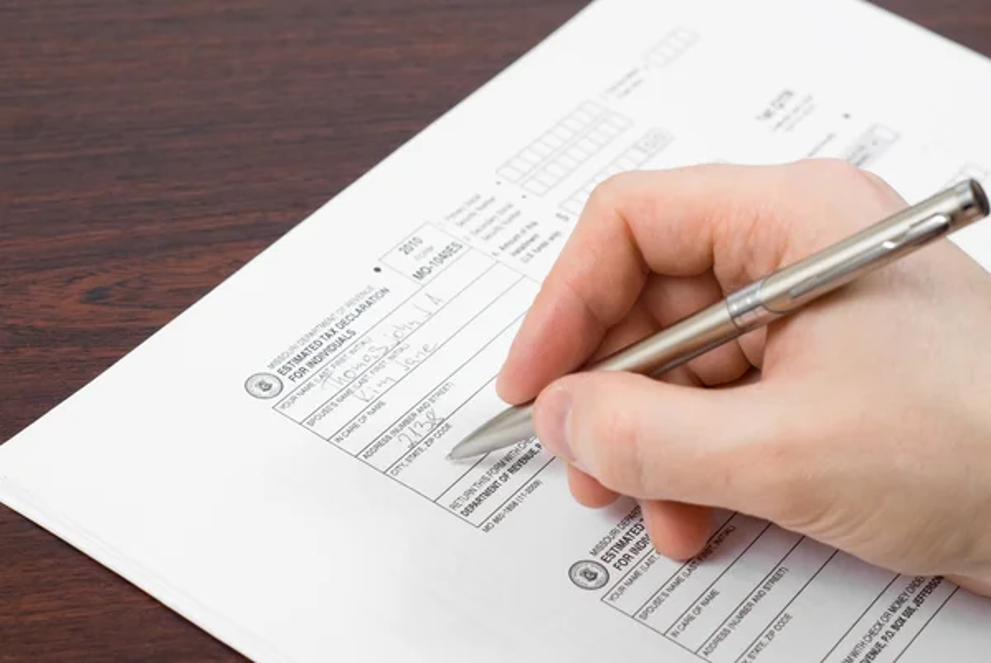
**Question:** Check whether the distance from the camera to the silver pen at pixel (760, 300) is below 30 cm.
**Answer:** no

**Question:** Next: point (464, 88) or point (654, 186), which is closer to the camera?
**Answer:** point (654, 186)

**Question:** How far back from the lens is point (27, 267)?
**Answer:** 56.0 cm

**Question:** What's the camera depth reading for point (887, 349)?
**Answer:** 44.2 cm

